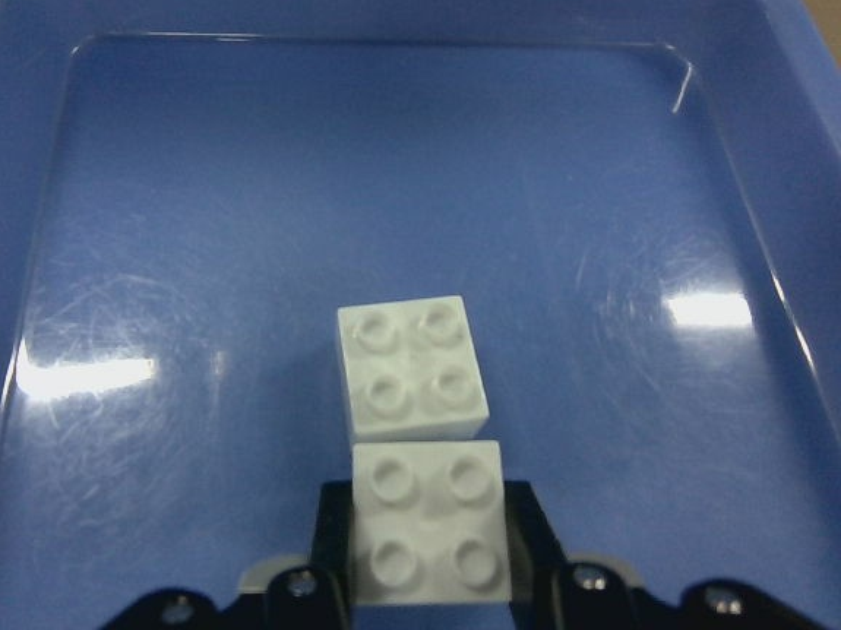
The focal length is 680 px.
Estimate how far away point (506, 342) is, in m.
0.190
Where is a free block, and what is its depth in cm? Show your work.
Pixel: (413, 388)
Edges: (345, 379), (477, 364)
Apparent size = √((477 − 345)² + (379 − 364)²) = 133 px
True size ≈ 3.2 cm
Depth = focal length × true size ÷ apparent size = 680 × 3.2 ÷ 133 = 16.4 cm
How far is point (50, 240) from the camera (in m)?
0.193
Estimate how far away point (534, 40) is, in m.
0.247
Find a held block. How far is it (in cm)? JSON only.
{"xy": [429, 519], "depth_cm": 14.0}
